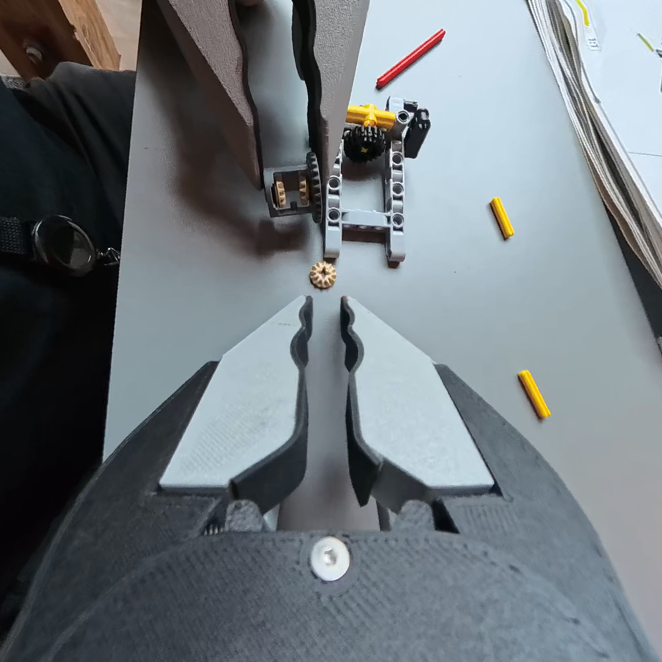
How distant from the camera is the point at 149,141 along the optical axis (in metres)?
0.161

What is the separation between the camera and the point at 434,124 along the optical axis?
0.192 metres

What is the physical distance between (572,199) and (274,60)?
0.189m

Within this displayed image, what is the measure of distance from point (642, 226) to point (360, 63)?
0.184 meters

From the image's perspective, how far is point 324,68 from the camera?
121mm

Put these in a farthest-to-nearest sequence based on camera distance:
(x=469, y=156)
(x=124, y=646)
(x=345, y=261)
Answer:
(x=469, y=156) > (x=345, y=261) > (x=124, y=646)

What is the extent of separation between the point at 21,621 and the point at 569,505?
0.089 meters

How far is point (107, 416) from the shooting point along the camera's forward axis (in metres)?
0.132

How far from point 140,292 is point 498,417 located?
14.5 cm

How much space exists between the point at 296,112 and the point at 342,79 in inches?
2.48

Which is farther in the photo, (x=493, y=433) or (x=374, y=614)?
(x=493, y=433)

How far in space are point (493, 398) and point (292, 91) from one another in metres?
0.193

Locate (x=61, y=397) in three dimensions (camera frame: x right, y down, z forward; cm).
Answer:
(-13.8, 3.4, 16.8)

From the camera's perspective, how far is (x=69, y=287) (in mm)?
168

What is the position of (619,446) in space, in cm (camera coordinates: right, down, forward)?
(14.2, 5.7, 16.5)

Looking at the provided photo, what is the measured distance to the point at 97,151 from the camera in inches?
10.17

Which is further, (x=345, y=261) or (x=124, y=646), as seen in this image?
(x=345, y=261)

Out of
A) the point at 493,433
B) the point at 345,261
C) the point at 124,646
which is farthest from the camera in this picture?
the point at 345,261

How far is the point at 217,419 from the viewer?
7.7 cm

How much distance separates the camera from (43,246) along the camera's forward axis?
15.2 cm

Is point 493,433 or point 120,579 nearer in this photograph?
point 120,579

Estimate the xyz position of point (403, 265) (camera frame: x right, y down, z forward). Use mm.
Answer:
(37, -33, 169)

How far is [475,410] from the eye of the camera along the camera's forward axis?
3.18 inches
